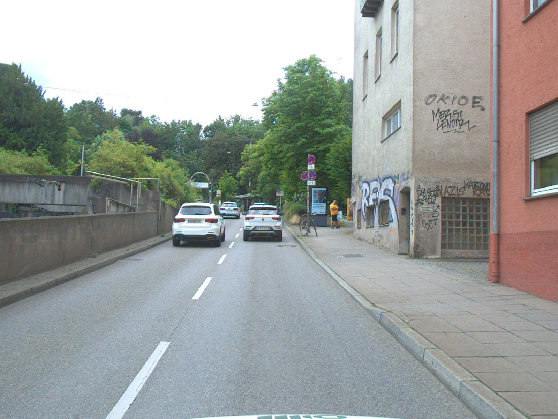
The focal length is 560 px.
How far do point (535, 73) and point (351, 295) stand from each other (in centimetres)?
472

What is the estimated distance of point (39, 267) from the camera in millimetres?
11029

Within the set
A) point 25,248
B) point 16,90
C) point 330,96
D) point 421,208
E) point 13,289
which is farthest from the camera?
point 16,90

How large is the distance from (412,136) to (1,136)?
53.1 meters

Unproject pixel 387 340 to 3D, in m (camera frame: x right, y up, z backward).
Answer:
(1.28, -1.47, -6.67)

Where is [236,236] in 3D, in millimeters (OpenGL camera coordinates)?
(-2112, -1277, -27954)

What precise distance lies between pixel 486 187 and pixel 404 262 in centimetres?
319

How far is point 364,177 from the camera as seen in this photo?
927 inches

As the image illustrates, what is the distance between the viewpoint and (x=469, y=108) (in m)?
16.4

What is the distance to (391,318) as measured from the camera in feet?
24.2

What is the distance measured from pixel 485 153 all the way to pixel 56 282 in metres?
11.5

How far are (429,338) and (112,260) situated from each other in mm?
10426

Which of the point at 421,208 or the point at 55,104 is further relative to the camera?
the point at 55,104

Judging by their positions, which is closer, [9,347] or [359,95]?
[9,347]

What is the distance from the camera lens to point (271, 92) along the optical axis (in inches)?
1839

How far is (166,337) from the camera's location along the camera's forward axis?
672cm

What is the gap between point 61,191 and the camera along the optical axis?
2479cm

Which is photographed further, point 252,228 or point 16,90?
point 16,90

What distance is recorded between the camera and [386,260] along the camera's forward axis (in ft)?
50.3

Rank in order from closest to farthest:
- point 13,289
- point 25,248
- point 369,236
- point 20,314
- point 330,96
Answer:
point 20,314, point 13,289, point 25,248, point 369,236, point 330,96

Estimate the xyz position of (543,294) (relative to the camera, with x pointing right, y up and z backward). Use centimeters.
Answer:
(413, -127, -883)

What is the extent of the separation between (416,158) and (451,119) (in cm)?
150

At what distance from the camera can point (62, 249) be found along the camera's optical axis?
12297 millimetres
